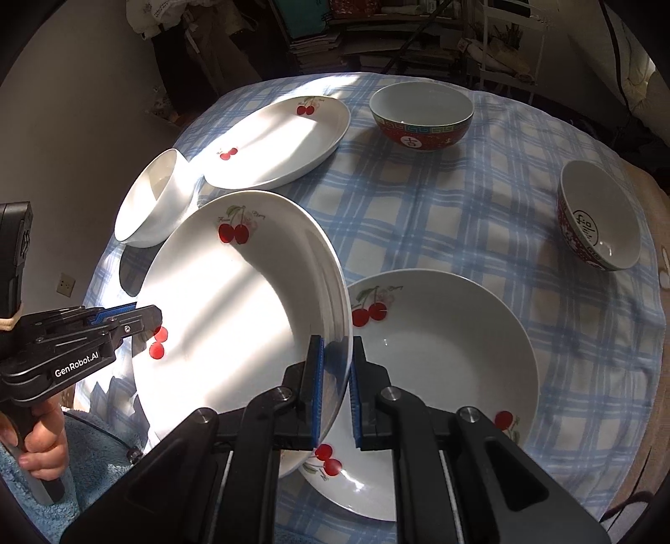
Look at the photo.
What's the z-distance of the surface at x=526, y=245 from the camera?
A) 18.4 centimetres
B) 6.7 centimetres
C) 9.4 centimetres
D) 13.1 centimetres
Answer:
A)
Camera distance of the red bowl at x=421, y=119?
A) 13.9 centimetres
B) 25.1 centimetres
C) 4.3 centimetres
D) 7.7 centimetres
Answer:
B)
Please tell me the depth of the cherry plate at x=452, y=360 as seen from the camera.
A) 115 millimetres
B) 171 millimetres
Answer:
B)
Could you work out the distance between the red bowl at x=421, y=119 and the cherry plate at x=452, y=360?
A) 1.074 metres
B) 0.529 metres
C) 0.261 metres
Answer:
C)
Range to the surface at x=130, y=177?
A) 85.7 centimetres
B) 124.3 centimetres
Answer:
A)
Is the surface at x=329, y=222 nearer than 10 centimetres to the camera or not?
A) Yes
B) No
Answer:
B)
